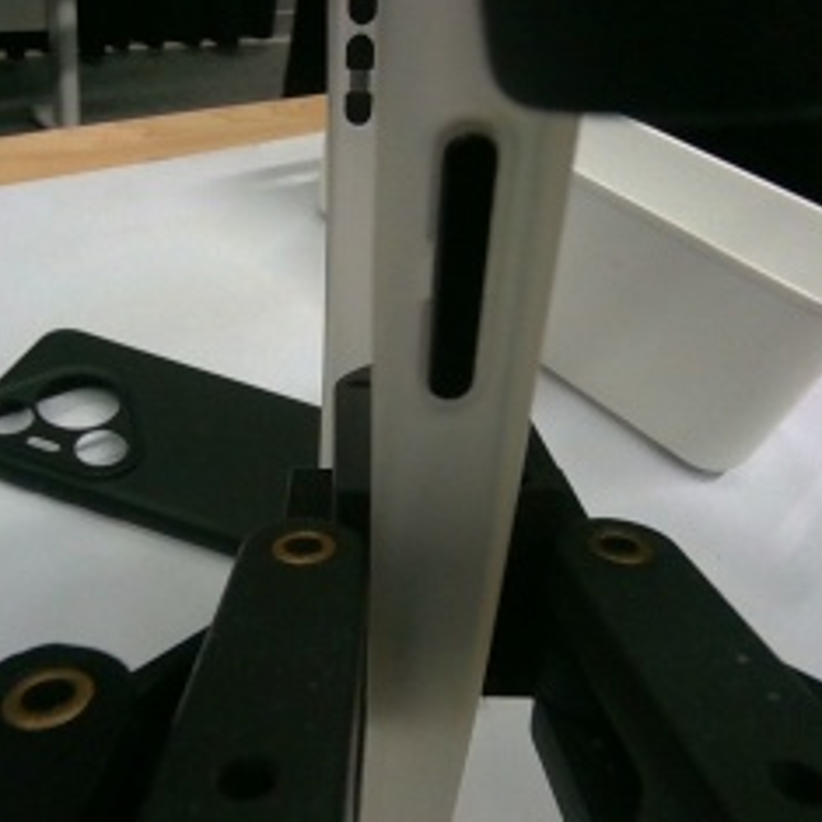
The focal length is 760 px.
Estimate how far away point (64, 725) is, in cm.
5.4
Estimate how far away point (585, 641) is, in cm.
6.7
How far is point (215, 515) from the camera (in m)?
0.25
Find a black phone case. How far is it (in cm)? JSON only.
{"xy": [131, 435], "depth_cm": 26.8}
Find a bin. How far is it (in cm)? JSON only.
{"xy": [708, 313], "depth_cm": 29.5}
